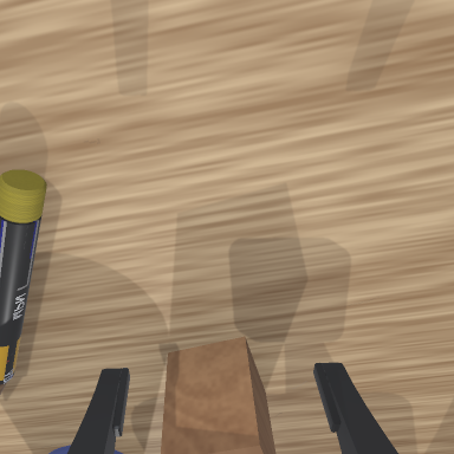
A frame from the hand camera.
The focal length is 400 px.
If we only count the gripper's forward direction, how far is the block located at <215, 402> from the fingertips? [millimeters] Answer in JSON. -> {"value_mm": 15}
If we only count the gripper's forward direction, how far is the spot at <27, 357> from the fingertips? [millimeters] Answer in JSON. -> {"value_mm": 46}
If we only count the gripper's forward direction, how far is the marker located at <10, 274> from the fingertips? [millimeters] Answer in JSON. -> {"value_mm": 32}
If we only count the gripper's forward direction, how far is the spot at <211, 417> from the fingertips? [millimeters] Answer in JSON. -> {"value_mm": 9}
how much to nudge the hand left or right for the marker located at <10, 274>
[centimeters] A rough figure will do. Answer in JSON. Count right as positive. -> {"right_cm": -7}
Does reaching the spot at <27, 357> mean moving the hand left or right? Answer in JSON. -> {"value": "left"}
